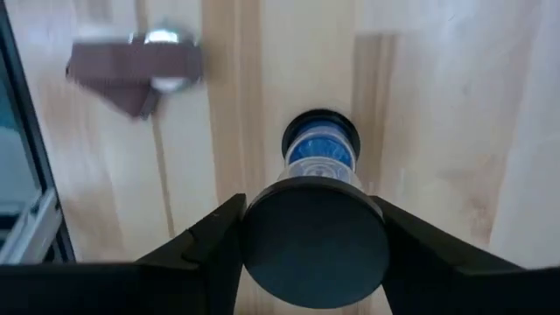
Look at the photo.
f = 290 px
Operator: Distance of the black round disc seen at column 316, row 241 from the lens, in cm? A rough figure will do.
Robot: approximately 8 cm
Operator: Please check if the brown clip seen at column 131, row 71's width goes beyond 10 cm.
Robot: no
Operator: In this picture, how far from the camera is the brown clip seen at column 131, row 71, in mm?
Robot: approximately 163 mm
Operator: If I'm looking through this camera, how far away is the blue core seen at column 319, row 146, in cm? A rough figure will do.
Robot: approximately 14 cm
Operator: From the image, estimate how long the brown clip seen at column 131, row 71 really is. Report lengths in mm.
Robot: approximately 77 mm
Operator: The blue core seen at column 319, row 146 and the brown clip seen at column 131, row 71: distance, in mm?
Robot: approximately 116 mm
